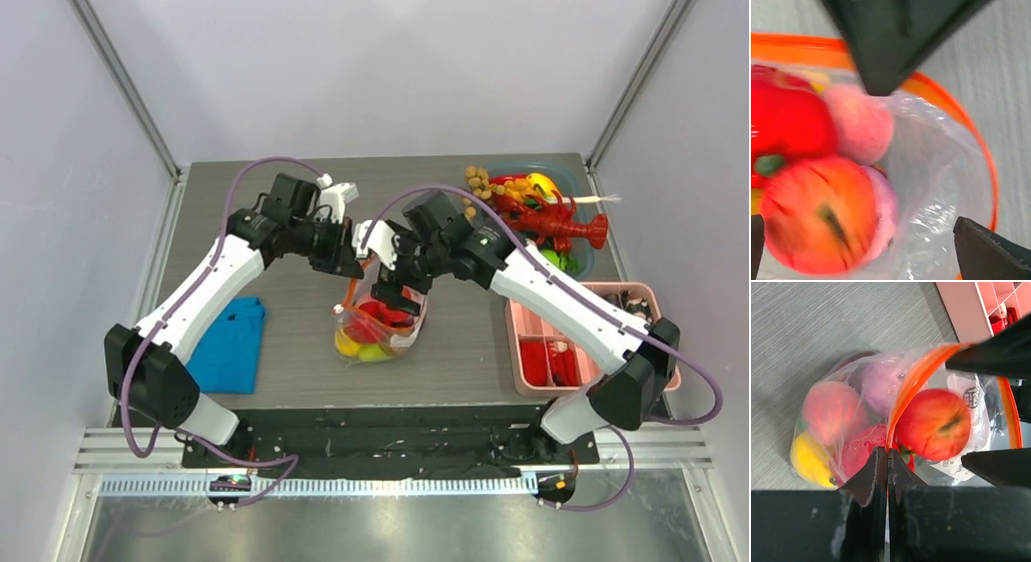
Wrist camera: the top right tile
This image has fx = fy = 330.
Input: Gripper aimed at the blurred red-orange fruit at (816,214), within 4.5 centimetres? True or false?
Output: true
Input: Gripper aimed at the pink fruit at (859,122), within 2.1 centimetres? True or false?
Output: false
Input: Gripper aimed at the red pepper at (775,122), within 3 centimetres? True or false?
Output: false
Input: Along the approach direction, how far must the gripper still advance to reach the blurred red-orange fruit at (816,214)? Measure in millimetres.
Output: 6 millimetres
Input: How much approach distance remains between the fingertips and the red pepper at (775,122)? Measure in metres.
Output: 0.062 metres
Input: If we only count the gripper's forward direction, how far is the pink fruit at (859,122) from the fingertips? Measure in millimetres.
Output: 112 millimetres
